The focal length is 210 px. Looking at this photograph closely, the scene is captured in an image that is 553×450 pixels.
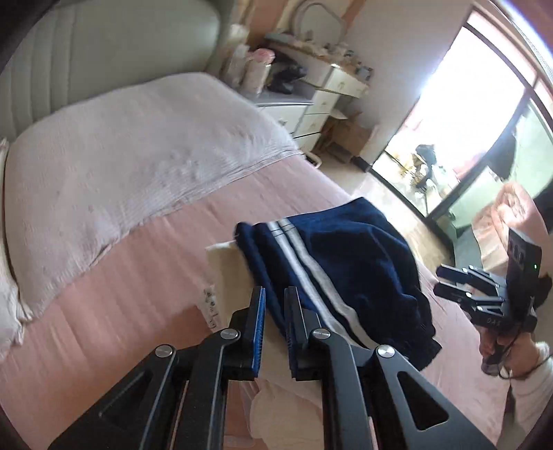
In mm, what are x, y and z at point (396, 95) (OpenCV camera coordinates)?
(1047, -1199, 1295)

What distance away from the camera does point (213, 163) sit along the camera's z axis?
1.157 ft

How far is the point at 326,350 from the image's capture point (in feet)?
0.217

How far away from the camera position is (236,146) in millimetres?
392

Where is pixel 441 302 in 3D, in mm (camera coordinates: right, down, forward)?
(448, 177, 417)

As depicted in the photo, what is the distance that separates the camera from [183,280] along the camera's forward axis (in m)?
0.261

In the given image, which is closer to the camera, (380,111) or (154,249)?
(154,249)

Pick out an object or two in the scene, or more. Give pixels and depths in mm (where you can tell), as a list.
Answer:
- cream garment [225, 270]
- pink bed [121, 294]: 215 mm

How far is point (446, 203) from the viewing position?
1623mm

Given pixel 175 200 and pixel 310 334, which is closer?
pixel 310 334

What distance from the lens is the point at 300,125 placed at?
1.027 m

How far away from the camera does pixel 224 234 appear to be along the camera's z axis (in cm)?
32.2

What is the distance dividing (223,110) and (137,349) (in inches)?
19.30

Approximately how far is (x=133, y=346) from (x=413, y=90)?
2.166m

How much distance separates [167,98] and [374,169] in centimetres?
197.9

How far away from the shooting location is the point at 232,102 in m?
0.458

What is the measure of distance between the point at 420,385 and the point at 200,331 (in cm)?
24.3
